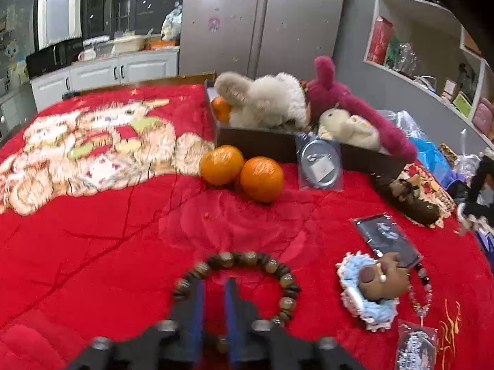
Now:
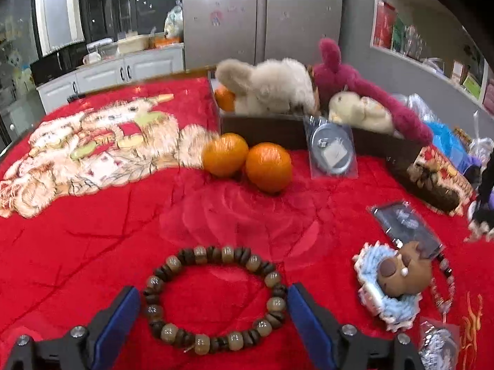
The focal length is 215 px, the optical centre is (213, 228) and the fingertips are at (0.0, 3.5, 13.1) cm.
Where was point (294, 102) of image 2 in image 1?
[287, 117]
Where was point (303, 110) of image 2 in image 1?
[294, 124]
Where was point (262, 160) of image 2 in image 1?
[257, 173]
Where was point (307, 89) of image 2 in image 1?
[300, 104]
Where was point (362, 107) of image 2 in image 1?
[351, 124]
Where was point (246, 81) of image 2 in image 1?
[244, 94]
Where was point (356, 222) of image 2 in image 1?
[340, 233]
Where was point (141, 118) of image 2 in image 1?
[138, 122]
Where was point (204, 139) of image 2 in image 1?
[200, 147]
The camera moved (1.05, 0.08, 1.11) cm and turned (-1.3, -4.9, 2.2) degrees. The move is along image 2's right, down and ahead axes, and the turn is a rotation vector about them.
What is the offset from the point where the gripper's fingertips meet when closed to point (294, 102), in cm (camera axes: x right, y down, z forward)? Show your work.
Same point in image 1: (287, 117)
Lens distortion: too large to triangulate
Estimated depth ≈ 22.1 cm
Right of the camera ≈ 10.1 cm
Down from the camera ≈ -15.8 cm
From the fingertips = (right, down, depth) − fingertips = (10.1, -15.8, 22.1) − (0.0, 3.5, 13.1) = (10.1, -19.3, 9.0) cm
Between the fingers? no
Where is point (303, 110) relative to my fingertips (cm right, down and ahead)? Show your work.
Same point in image 1: (294, 124)
Lens distortion: too large to triangulate
Estimated depth ≈ 22.6 cm
Right of the camera ≈ 11.4 cm
Down from the camera ≈ -15.1 cm
From the fingertips = (right, down, depth) − fingertips = (11.4, -15.1, 22.6) − (0.0, 3.5, 13.1) = (11.4, -18.6, 9.5) cm
Between the fingers? no
